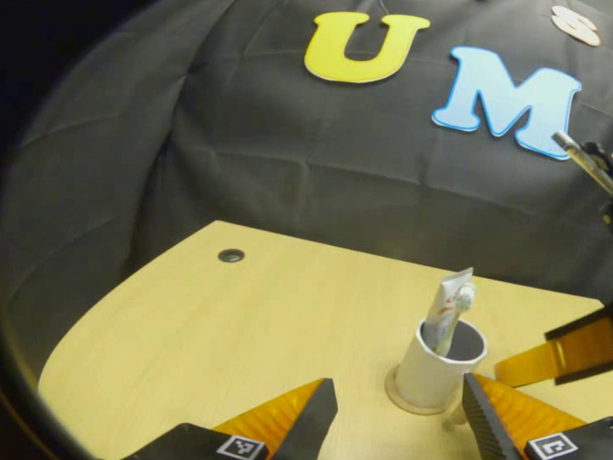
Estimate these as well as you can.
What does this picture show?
Orange and black gripper fingers reach over a light wooden table where a white cup holds a toothbrush and a tube, with colourful letters hanging on a dark cloth behind.
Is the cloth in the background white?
No, the cloth is black or dark grey.
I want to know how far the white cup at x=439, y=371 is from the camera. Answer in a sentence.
The distance from the camera to the white cup at x=439, y=371 is 8.5 inches.
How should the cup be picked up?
Grip it gently around its sides and keep it upright so that nothing falls out.
